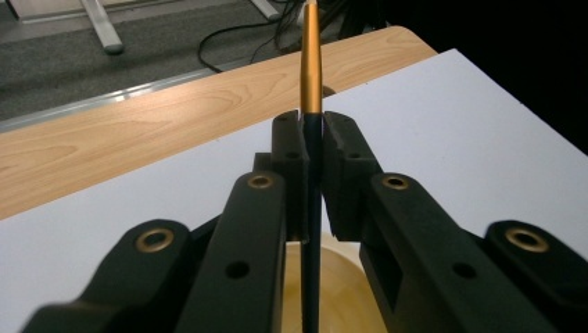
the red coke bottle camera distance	Not in view.
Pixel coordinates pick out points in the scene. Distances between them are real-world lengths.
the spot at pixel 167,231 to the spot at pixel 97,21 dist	62.3 inches.
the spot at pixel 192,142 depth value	11.8 inches.
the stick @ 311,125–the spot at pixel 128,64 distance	53.6 inches.
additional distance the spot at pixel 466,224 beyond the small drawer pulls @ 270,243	Not in view.
